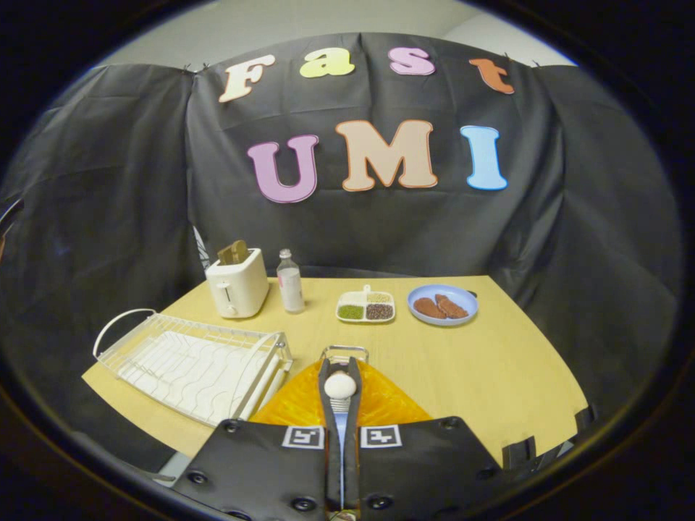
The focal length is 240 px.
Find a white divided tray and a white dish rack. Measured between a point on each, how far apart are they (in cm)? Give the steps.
White divided tray: pixel (363, 297), depth ≈ 68.5 cm
White dish rack: pixel (206, 367), depth ≈ 41.3 cm
Difference in the image plane ≈ 38.8 cm
Depth difference = 68.5 - 41.3 = 27.2 cm
Total distance = √(difference in the image plane² + depth difference²) = √(38.8² + 27.2²) = 47.4 cm
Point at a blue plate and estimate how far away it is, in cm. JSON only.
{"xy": [463, 299], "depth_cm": 60.9}
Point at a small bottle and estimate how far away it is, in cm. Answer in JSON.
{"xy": [289, 273], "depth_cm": 61.0}
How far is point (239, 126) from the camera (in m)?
0.772
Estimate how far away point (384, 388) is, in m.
0.102
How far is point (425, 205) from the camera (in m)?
0.794
